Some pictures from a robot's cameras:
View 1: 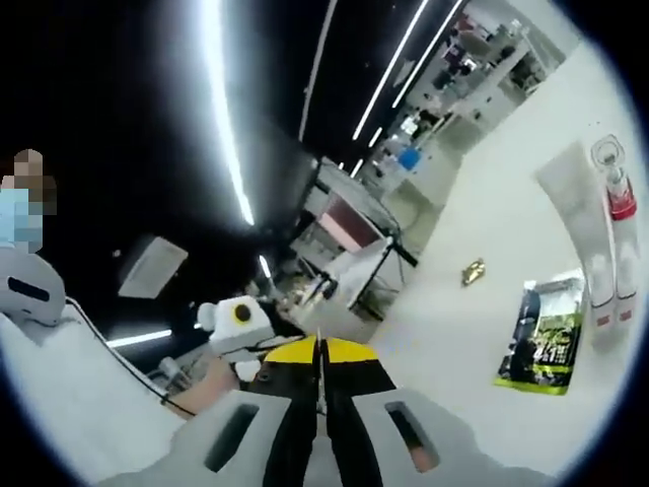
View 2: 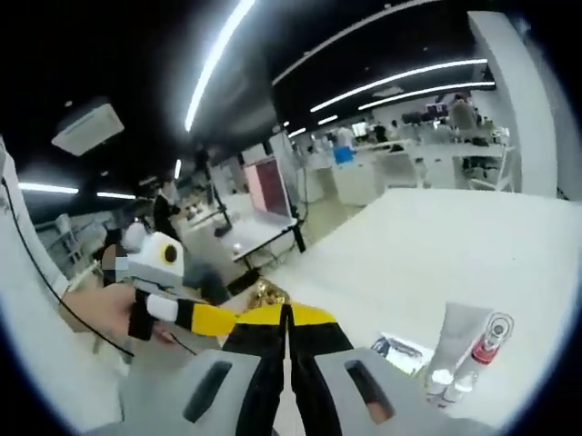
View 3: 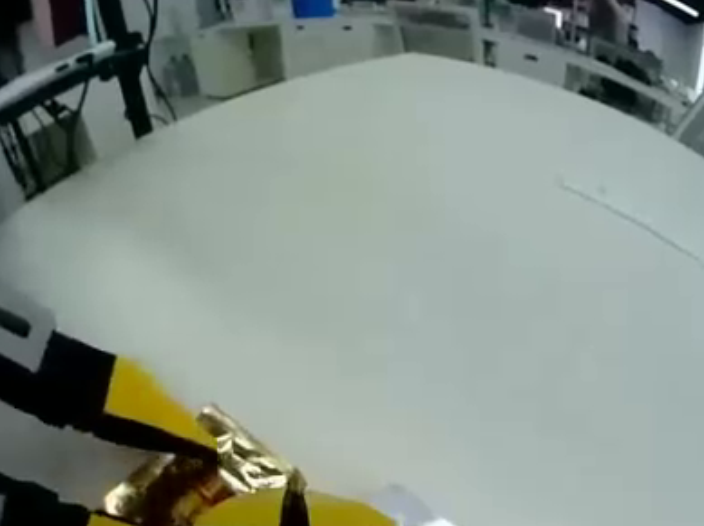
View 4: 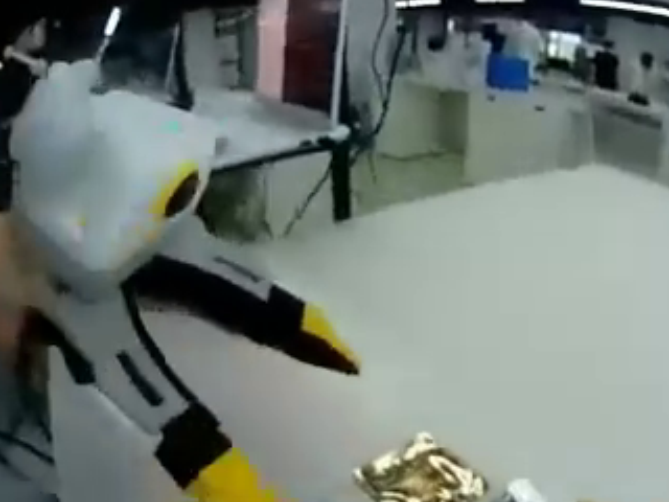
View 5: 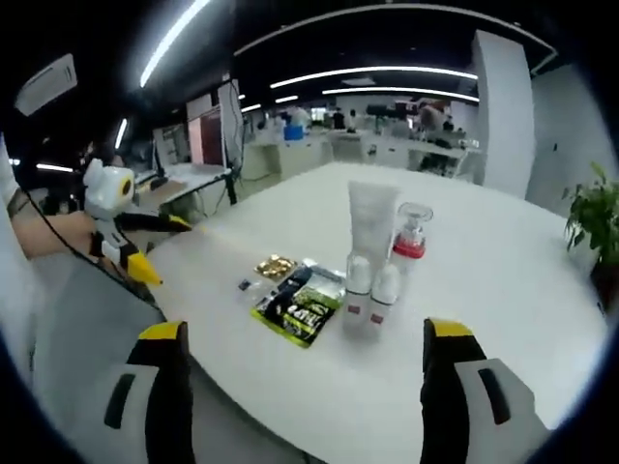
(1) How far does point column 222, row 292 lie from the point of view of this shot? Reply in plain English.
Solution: 35 centimetres from the camera.
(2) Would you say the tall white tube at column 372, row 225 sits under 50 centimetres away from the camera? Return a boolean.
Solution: true
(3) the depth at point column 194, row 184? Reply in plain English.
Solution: Estimated at 61 centimetres.
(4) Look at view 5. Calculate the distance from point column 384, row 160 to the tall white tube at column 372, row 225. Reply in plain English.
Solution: I'd say 233 centimetres.
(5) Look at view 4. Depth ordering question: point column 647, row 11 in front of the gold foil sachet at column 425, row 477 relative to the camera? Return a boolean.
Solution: false
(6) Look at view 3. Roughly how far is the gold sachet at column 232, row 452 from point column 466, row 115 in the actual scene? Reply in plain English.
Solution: Estimated: 45 centimetres.
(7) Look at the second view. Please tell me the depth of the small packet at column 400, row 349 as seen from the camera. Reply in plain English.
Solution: 25 centimetres from the camera.
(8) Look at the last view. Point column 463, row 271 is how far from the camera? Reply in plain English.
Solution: The depth is 32 centimetres.
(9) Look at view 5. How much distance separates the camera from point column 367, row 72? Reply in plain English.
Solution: Roughly 342 centimetres from the viewpoint.
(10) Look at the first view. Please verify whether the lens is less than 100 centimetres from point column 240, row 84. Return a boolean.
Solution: false
